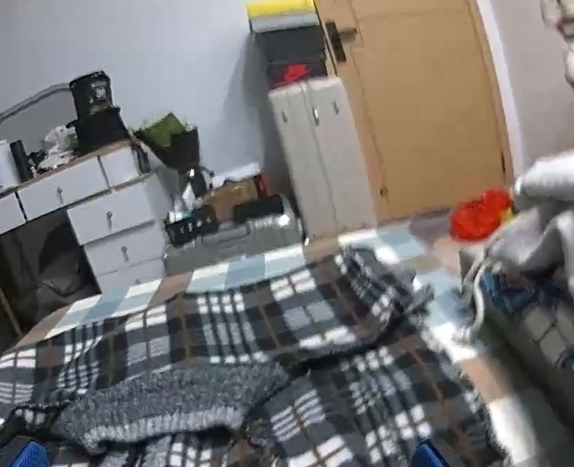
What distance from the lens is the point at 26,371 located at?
34.6 cm

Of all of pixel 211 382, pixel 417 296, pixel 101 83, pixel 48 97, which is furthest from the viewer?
pixel 48 97

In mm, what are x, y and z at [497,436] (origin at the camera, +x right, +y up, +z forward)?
(137, -119, 230)

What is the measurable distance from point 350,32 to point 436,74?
434 millimetres

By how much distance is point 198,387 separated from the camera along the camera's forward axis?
11.94 inches

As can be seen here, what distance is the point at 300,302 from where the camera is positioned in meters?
0.398

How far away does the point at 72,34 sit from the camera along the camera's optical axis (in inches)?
65.20

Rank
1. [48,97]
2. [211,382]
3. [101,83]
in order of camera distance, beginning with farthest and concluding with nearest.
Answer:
[48,97] → [101,83] → [211,382]

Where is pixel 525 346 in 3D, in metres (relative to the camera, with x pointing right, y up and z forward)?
(0.180, -0.075, 0.281)

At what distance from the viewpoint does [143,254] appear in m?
1.515

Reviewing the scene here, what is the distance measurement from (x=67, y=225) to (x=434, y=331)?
69.22 inches

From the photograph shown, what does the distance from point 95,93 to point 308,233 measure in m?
0.905

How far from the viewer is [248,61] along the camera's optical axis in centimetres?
178.4

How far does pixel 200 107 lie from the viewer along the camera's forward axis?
5.947 ft

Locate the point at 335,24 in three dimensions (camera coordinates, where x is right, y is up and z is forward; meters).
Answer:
(0.233, 0.932, 1.774)

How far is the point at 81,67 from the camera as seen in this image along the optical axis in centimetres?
170.2

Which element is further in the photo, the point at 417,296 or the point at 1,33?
the point at 1,33

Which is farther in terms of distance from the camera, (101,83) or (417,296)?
(101,83)

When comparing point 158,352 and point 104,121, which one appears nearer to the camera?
point 158,352

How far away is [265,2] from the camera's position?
140.9cm

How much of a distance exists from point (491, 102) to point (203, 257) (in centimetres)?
158.6

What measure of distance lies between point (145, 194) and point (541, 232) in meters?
1.368

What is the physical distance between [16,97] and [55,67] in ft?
0.792
